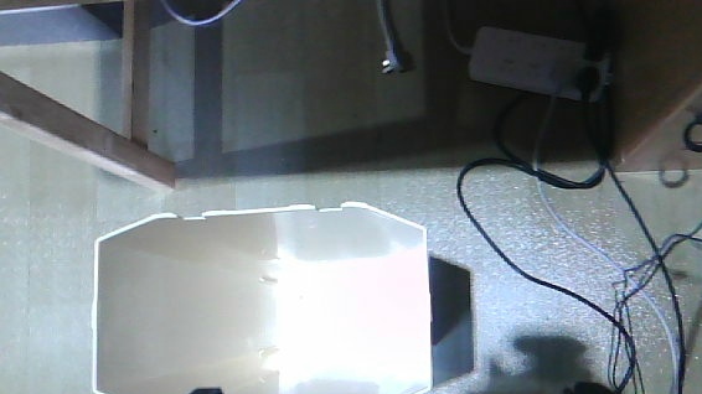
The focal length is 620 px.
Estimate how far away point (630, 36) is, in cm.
87.0
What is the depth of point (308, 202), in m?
1.029
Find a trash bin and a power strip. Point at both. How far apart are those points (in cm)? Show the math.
Trash bin: at (293, 309), depth: about 94.9 cm
Power strip: at (509, 58), depth: about 98.9 cm
Difference in the image plane: about 52.3 cm
Depth difference = 98.9 - 94.9 = 4.0 cm
Straight-line distance = sqrt(difference in the image plane^2 + depth difference^2) = sqrt(52.3^2 + 4.0^2) = 52.5 cm
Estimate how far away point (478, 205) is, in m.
0.995
